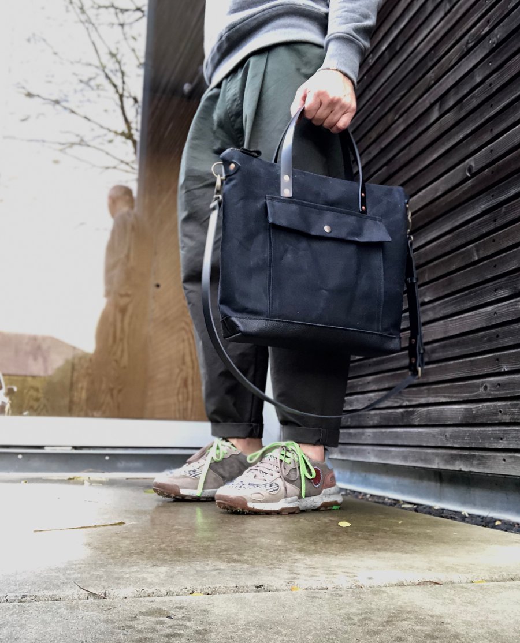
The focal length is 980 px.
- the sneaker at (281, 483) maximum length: 0.25 metres.
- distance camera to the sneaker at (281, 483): 2.06 metres.
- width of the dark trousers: 0.42 metres.
